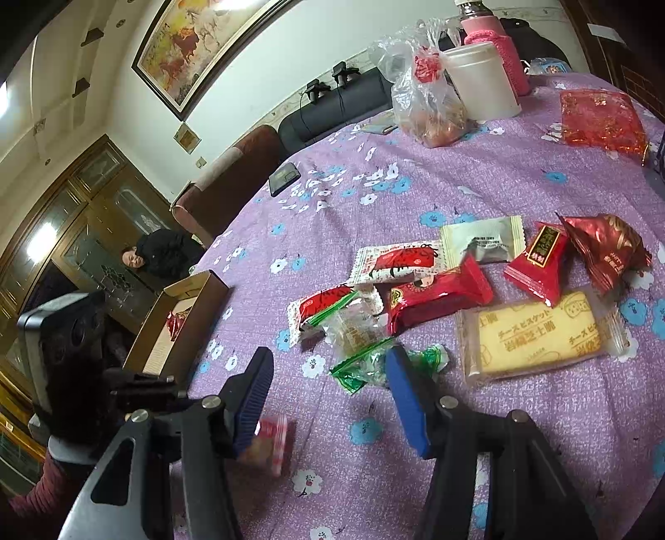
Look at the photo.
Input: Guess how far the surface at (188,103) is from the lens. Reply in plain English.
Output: Estimated at 159.6 cm.
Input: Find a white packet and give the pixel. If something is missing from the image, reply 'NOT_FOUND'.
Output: (482,241)
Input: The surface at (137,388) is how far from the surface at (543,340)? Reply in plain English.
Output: Looks like 26.2 cm.
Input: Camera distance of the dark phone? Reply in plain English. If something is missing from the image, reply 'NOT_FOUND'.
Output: The dark phone sits about 54.0 cm away.
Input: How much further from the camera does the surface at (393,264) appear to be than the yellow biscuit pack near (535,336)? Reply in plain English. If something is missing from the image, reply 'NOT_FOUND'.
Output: About 8.1 cm.
